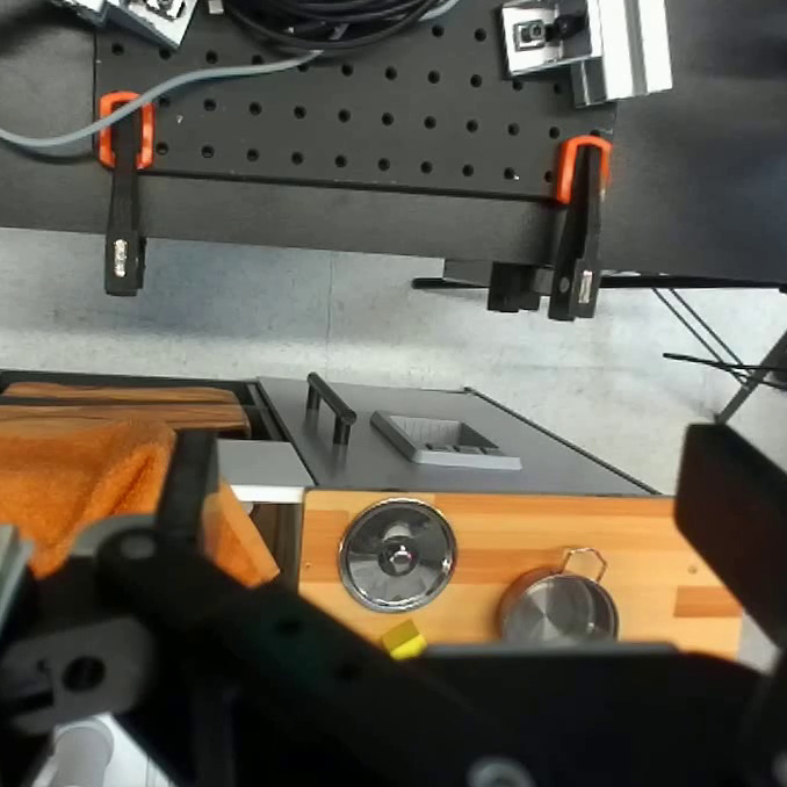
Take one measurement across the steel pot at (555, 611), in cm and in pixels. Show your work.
Physical size ≈ 9.9 cm
Edges: (498, 606), (606, 592)
Size in the image = √((606 - 498)² + (606 - 592)²) = 109 px
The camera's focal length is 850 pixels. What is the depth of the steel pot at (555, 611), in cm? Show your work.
Depth = focal length · physical size / size in the image = 850 · 9.9 / 109 = 77.2 cm
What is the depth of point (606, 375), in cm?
148.9
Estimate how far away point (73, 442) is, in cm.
73.7
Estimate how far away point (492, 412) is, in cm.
120.3
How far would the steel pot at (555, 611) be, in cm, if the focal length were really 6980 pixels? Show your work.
Depth = focal length · physical size / size in the image = 6980 · 9.9 / 109 = 634.0 cm
